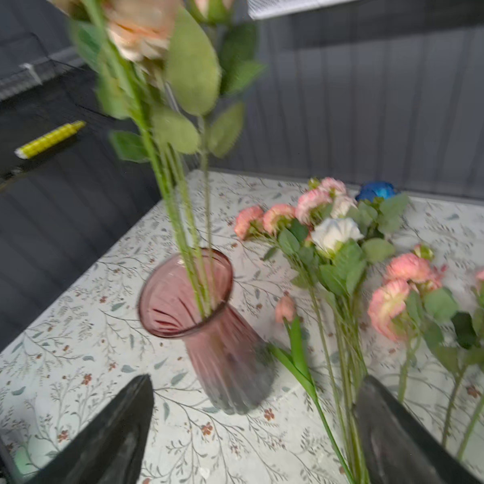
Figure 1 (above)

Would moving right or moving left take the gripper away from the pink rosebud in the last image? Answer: Left.
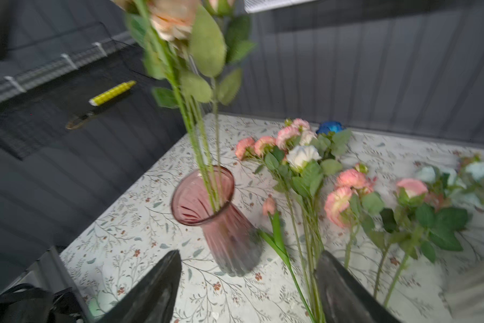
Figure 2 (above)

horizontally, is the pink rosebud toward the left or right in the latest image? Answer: Right.
